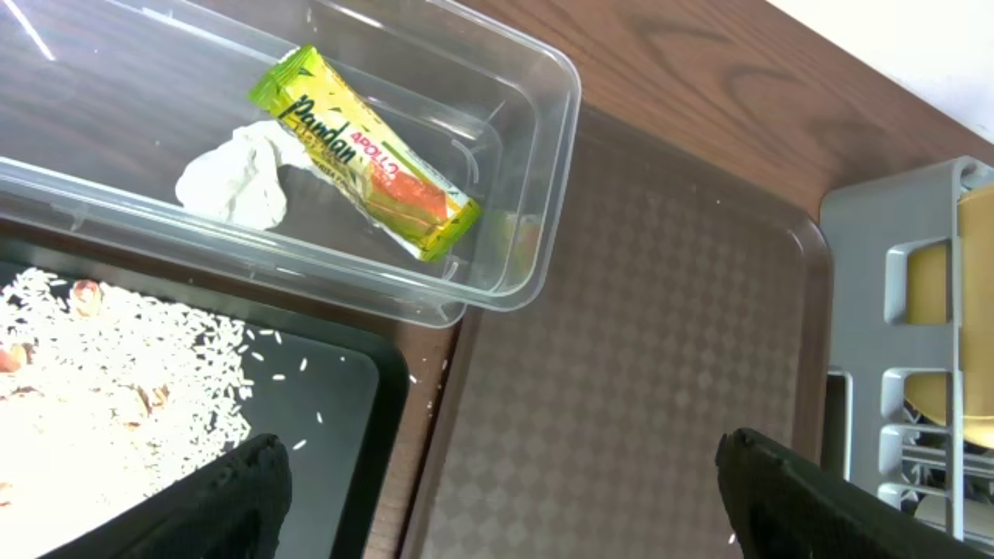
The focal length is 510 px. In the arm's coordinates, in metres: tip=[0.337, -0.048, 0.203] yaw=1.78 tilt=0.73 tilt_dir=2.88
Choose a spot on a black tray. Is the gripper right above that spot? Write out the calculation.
Black tray: at (353, 387)
Where the gripper would land: (359, 400)
Gap right in the image ≈ -0.004 m
Gap up in the image ≈ 0.007 m
Image right, in the arm's axes = (cos(yaw), sin(yaw)) = (cos(1.78), sin(1.78)) = (-0.208, 0.978)
Image up, in the arm's axes = (-sin(yaw), cos(yaw)) = (-0.978, -0.208)
Move = gap right × image right + gap up × image up = -0.004 × (-0.208, 0.978) + 0.007 × (-0.978, -0.208) = (-0.006, -0.005) m
New position = tip + move = (0.337, -0.048) + (-0.006, -0.005) = (0.331, -0.053) m
Length of the move = √((-0.006)² + (-0.005)²) = 0.008 m
Lined up (within 0.02 m)? 0.008 < 0.02, so yes
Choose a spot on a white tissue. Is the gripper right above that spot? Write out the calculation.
White tissue: at (229, 191)
Where the gripper would land: (359, 400)
Gap right in the image ≈ -0.072 m
Gap up in the image ≈ 0.102 m
Image right, in the arm's axes = (cos(yaw), sin(yaw)) = (cos(1.78), sin(1.78)) = (-0.208, 0.978)
Image up, in the arm's axes = (-sin(yaw), cos(yaw)) = (-0.978, -0.208)
Move = gap right × image right + gap up × image up = -0.072 × (-0.208, 0.978) + 0.102 × (-0.978, -0.208) = (-0.085, -0.092) m
New position = tip + move = (0.337, -0.048) + (-0.085, -0.092) = (0.252, -0.140) m
Length of the move = √((-0.085)² + (-0.092)²) = 0.125 m
Lined up (within 0.02 m)? 0.125 ≥ 0.02, so no
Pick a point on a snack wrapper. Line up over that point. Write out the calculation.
Snack wrapper: at (392, 185)
Where the gripper would land: (359, 400)
Gap right in the image ≈ 0.010 m
Gap up in the image ≈ 0.123 m
Image right, in the arm's axes = (cos(yaw), sin(yaw)) = (cos(1.78), sin(1.78)) = (-0.208, 0.978)
Image up, in the arm's axes = (-sin(yaw), cos(yaw)) = (-0.978, -0.208)
Move = gap right × image right + gap up × image up = 0.010 × (-0.208, 0.978) + 0.123 × (-0.978, -0.208) = (-0.122, -0.016) m
New position = tip + move = (0.337, -0.048) + (-0.122, -0.016) = (0.215, -0.064) m
Length of the move = √((-0.122)² + (-0.016)²) = 0.123 m
Lined up before moving (within 0.02 m)? 0.123 ≥ 0.02, so no
